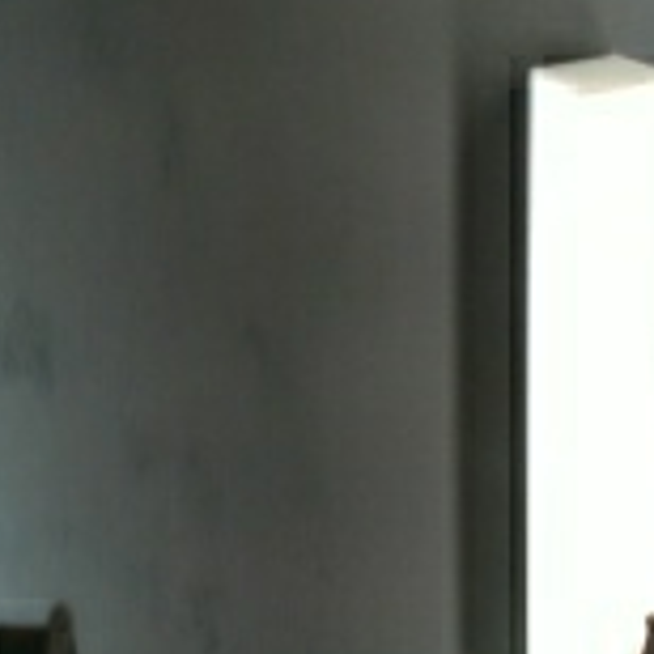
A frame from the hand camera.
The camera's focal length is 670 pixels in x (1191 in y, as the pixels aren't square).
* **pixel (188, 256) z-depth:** 16.2 cm
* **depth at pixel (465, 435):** 17.8 cm
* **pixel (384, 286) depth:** 16.8 cm
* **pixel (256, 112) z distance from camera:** 15.7 cm
